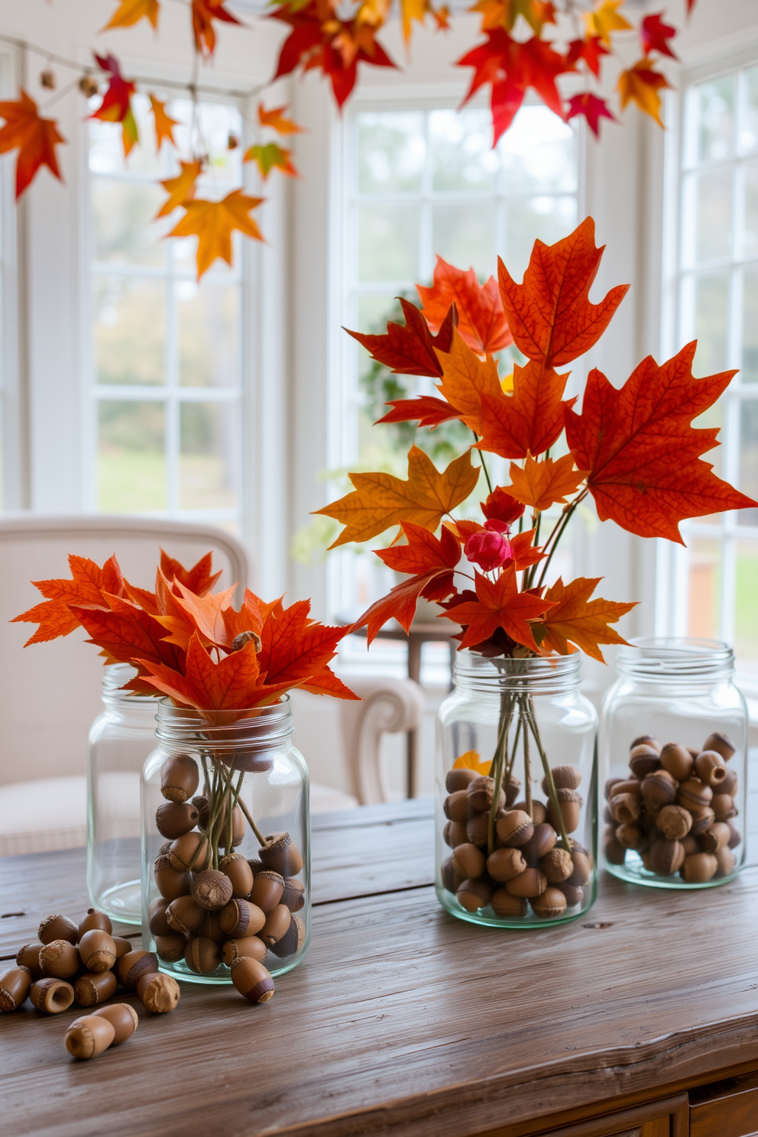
the depth at the glass mason jar near (x=224, y=843) (inches)? Answer in a sentence.
Answer:
The glass mason jar near (x=224, y=843) sits about 36.1 inches away.
How far off is the red maple leaf near (x=468, y=307) from whoever took this picture (inches)? Tell me briefly.
Answer:
About 40.4 inches.
Tell me how far into the scene point (x=262, y=806) sits, measured from the camera. (in inches) Answer in a sentence.
Answer:
The camera is 36.8 inches from point (x=262, y=806).
What is the distance between the camera and the yellow maple leaf near (x=403, y=497) (inches)? Tell me briefly.
Answer:
38.7 inches or so.
i need the depth for point (x=655, y=831)
(in inches) Tell me briefly.
Answer:
Around 42.8 inches.
Point (x=474, y=951) is how far from the camera (inches)? Answer in a sentence.
Answer:
Its depth is about 38.6 inches.
Say how far the glass mason jar near (x=224, y=843) is from the yellow maple leaf near (x=403, y=497). (in inches) Tell me briefly.
Answer:
About 9.8 inches apart.
What's the distance from my viewpoint to point (x=452, y=788) (inches)? Answer in a sentence.
Answer:
The camera is 40.5 inches from point (x=452, y=788).
